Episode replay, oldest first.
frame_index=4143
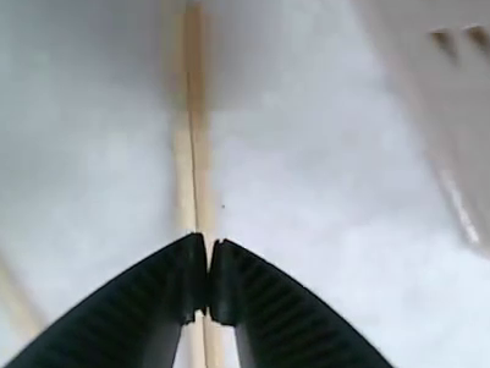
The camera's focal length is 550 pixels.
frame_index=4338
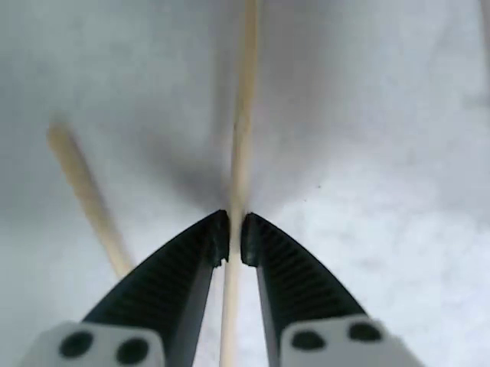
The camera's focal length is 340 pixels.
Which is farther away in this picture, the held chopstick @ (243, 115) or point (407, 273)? point (407, 273)
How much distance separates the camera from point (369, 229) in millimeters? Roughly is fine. 149 mm
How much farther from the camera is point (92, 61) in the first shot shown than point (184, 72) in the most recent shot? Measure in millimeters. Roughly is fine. 30 mm
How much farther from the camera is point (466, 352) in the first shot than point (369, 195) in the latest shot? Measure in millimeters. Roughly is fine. 50 mm
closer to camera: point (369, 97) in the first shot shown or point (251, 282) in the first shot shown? point (251, 282) in the first shot shown
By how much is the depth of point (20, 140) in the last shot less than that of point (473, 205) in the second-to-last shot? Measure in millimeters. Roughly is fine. 44 mm
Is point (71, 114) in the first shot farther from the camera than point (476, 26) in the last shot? yes
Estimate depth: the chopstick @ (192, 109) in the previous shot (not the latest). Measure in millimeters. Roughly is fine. 163 mm
